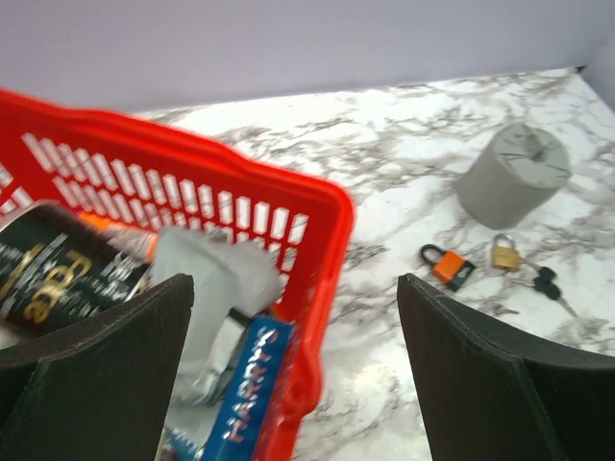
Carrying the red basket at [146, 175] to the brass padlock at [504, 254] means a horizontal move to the right in the frame.
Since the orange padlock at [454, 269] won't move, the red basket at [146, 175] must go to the right in the image to meet it.
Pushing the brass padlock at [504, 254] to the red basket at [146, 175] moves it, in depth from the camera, closer
